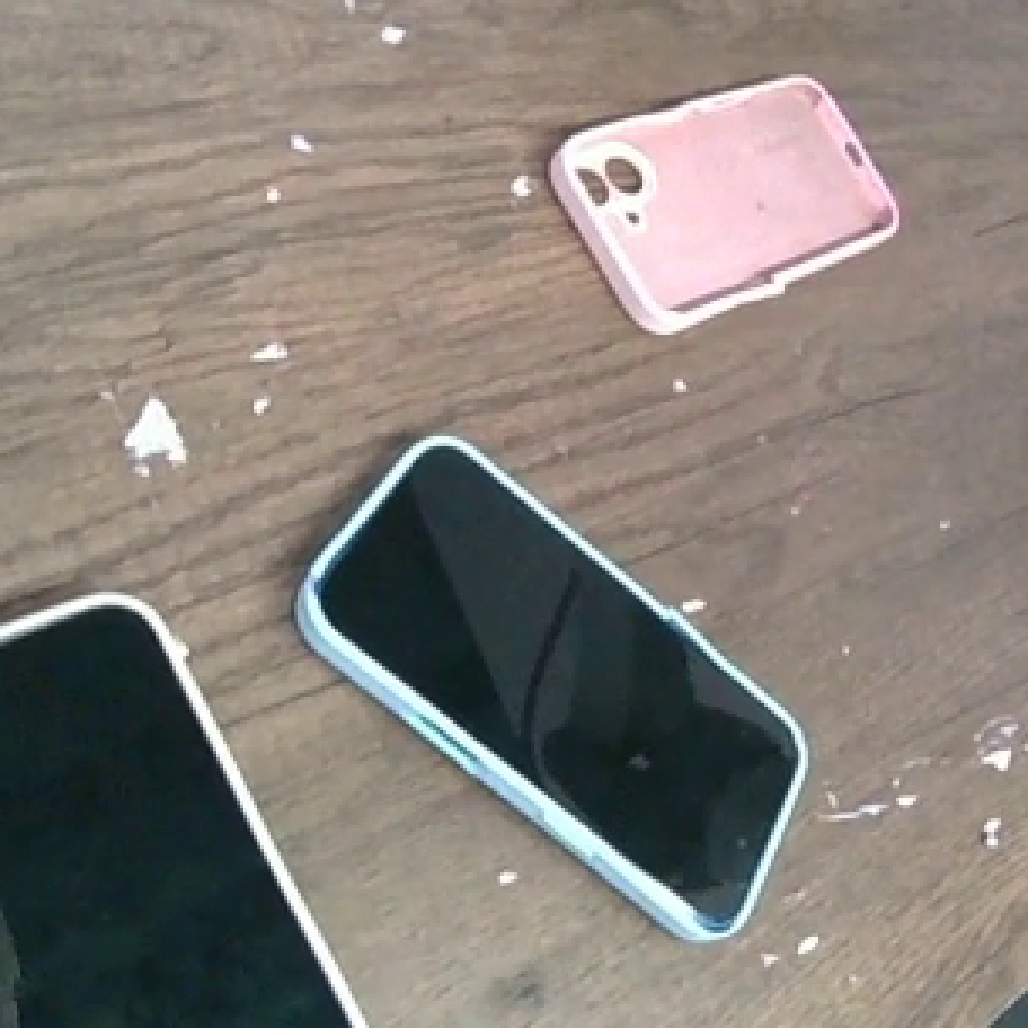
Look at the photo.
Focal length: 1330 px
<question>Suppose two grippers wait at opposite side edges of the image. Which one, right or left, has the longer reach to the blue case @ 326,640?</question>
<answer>right</answer>
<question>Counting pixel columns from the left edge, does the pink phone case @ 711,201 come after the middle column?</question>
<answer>yes</answer>
